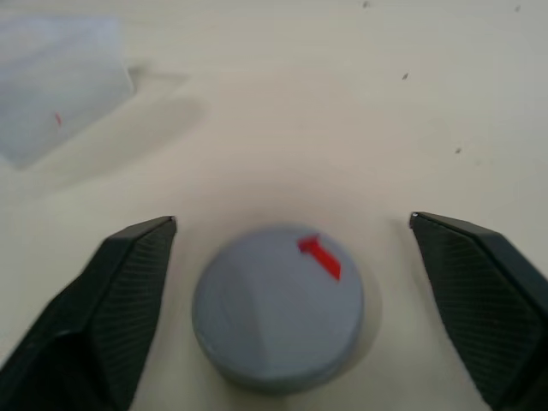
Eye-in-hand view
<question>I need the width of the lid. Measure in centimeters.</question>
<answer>about 4.1 cm</answer>
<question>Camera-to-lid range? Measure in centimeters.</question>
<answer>about 7.9 cm</answer>
